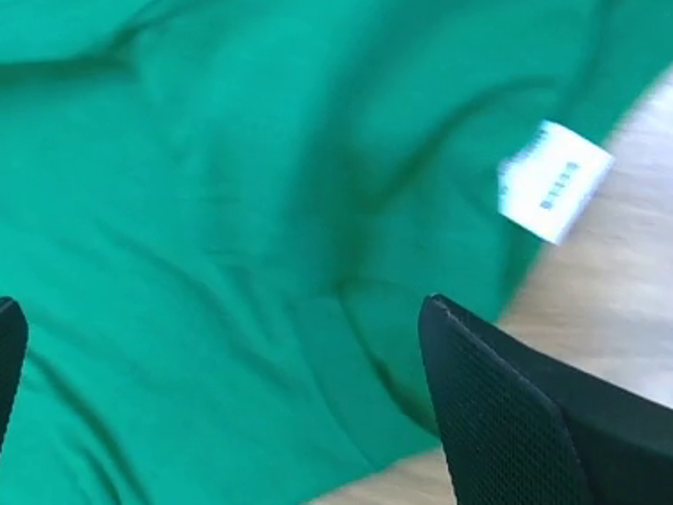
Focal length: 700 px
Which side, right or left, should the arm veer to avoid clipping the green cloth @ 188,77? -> right
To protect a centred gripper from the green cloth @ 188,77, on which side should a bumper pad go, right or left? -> left
